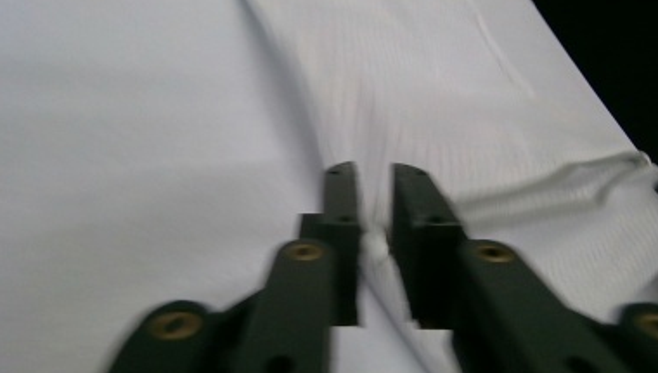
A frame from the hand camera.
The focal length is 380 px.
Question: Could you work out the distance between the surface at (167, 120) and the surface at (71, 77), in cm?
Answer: 3.7 cm

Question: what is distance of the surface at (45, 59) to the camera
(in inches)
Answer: 5.8 in

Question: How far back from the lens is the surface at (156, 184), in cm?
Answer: 14.8 cm

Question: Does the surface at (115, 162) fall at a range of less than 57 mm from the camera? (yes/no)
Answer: no

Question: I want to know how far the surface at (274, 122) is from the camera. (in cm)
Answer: 18.6 cm

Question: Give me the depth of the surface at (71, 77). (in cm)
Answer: 14.9 cm

